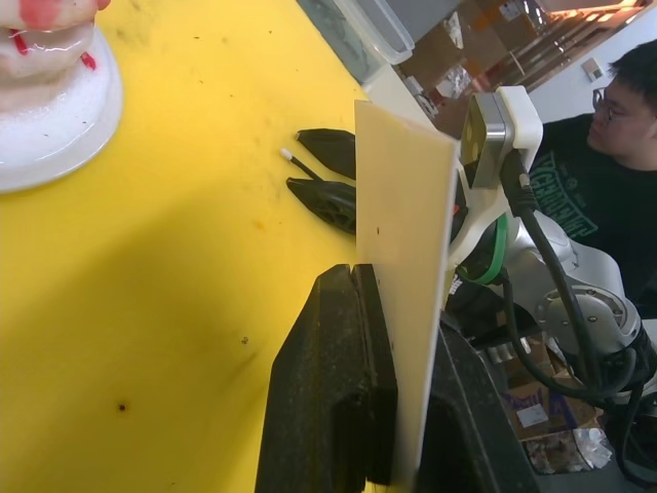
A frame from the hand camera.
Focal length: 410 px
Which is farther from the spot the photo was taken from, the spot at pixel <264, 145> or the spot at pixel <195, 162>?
the spot at pixel <264, 145>
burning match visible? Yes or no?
no
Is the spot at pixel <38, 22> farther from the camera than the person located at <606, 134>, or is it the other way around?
the person located at <606, 134>
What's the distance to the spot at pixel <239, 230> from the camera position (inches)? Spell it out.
seven inches
